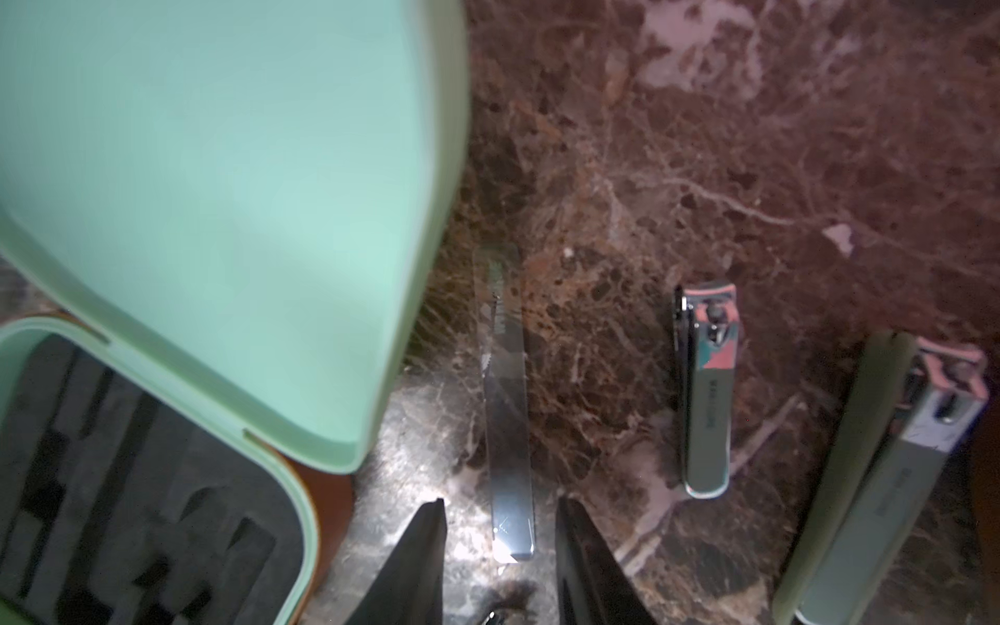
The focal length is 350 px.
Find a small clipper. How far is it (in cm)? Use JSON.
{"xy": [706, 390], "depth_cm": 9.0}
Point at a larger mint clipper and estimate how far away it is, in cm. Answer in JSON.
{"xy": [887, 488], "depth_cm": 8.8}
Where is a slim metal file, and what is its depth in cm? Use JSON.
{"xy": [507, 421], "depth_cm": 10.5}
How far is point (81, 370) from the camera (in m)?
0.10
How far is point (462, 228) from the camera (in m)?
0.10
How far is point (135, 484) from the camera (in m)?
0.11
